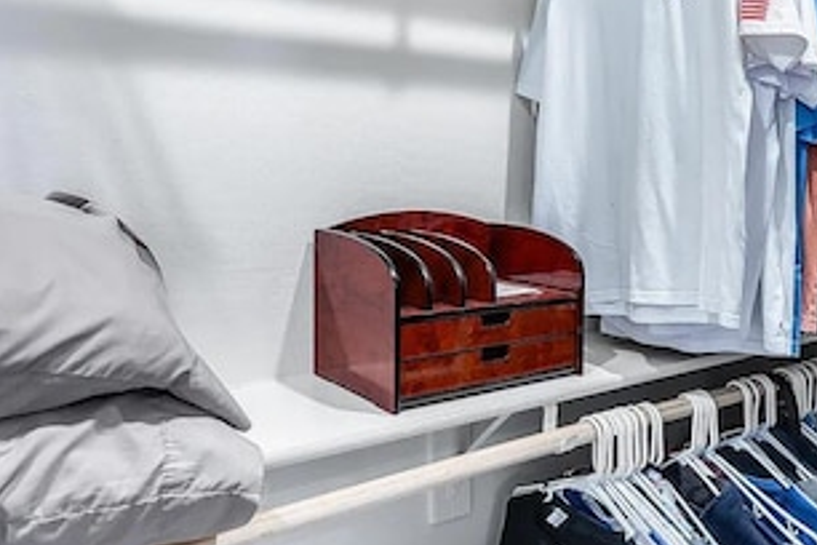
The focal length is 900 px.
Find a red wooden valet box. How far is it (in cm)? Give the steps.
Pixel: (441, 305)
Edges: (316, 305), (580, 308)
Size in pixels = √((580 - 316)² + (308 - 305)²) = 264 px
Real size ≈ 35.4 cm
Distance = focal length × real size / size in pixels = 900 × 35.4 / 264 = 120.7 cm
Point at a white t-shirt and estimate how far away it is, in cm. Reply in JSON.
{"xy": [767, 142], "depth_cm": 132.9}
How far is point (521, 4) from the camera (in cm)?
160.5
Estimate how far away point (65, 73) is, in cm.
117.0
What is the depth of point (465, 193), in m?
1.54
